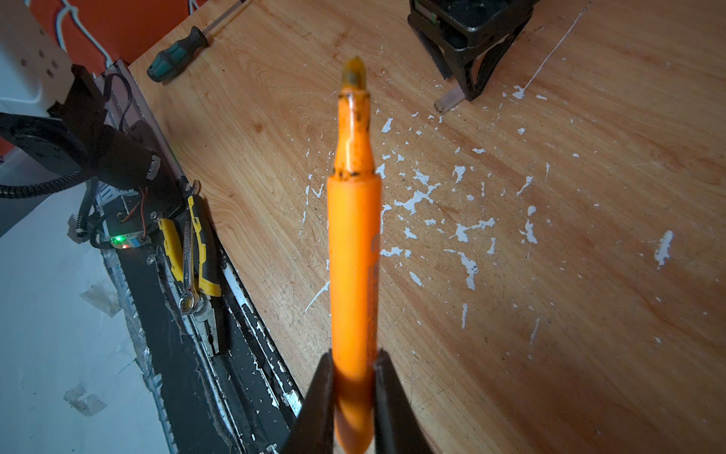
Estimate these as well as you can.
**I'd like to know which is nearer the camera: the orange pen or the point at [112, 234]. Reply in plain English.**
the orange pen

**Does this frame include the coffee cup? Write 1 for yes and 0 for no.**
0

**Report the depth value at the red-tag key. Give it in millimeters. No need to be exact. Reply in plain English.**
This photo doesn't show any red-tag key.

